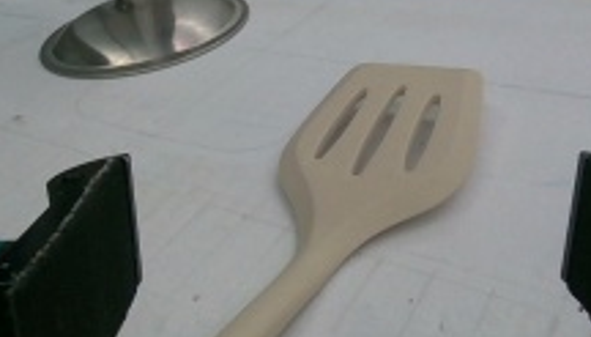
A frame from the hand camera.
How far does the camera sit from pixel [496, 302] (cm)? about 18.7 centimetres
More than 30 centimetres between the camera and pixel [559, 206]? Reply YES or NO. NO
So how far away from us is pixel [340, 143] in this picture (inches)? about 9.7 inches
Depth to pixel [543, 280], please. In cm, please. about 19.2 centimetres
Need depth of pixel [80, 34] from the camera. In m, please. about 0.412 metres
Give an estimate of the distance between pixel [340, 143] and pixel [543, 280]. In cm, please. about 9.4 centimetres
